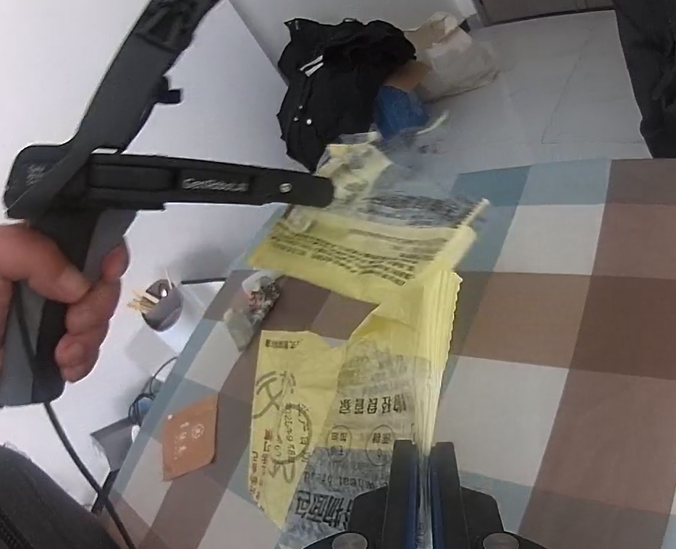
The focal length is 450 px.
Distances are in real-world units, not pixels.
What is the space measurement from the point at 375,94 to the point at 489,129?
1.181 ft

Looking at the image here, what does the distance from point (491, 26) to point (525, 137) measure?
143.8cm

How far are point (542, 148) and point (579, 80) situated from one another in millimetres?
449

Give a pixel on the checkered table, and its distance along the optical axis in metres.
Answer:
(629, 301), 0.195 metres

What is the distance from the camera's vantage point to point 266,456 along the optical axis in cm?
15.4

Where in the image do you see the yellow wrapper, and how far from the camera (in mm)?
(368, 251), 227 mm

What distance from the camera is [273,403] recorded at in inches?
6.34

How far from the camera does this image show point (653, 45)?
11.22 inches

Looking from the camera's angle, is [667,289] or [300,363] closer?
[300,363]

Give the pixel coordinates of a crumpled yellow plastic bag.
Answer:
(339, 388)

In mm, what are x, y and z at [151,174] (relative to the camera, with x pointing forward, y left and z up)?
(158, 72, 39)

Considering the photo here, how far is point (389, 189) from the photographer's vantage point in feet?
0.82

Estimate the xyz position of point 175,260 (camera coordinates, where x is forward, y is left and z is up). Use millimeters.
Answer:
(1173, 448, 48)

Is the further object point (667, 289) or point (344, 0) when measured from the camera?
point (344, 0)

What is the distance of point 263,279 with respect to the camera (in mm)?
400

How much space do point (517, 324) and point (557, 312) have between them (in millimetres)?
23

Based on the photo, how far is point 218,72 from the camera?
47.79 inches

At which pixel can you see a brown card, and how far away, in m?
(191, 439), 0.318 m

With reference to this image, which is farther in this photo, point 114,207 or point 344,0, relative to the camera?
point 344,0

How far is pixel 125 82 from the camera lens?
0.508 feet

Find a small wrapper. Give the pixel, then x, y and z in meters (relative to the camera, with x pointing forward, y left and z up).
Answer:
[260, 301], at (0.388, 0.069, -0.023)

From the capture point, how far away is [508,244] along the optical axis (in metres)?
0.27
